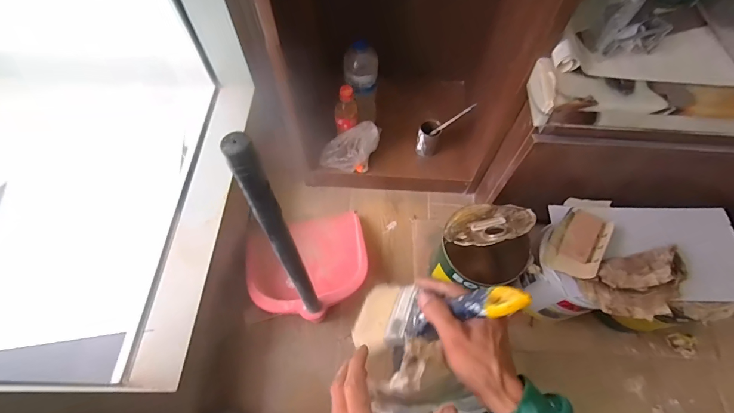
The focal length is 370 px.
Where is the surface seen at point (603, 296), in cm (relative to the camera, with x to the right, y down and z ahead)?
(40.7, 15.6, 63.9)

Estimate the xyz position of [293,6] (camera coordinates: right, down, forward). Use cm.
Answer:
(-15.7, -42.7, 79.4)

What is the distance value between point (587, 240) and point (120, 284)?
1.346 metres

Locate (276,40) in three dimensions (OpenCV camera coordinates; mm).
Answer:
(-141, -260, 579)

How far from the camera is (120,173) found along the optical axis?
4.288 feet

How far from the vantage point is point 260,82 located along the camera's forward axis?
89.7 cm

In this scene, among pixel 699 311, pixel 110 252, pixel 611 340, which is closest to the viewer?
pixel 699 311

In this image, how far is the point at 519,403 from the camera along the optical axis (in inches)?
13.04

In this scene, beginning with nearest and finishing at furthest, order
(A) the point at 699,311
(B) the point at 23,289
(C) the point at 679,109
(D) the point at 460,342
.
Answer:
(D) the point at 460,342
(C) the point at 679,109
(A) the point at 699,311
(B) the point at 23,289

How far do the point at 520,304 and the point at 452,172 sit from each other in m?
0.749

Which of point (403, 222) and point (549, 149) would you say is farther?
point (403, 222)

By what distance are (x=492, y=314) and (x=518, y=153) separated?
1.446 feet

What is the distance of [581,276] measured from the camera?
0.647 metres

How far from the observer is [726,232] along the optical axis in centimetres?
67.1

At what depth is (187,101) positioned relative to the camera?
1445 millimetres

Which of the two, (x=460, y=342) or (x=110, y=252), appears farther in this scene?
(x=110, y=252)

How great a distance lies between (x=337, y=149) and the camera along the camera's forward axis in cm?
87.7

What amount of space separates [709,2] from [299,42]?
0.752 meters

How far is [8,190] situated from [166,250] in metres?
0.688

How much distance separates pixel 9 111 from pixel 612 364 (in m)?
1.941

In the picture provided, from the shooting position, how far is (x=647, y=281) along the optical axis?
616 millimetres

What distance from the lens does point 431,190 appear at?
979mm

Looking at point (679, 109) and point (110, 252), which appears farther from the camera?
point (110, 252)
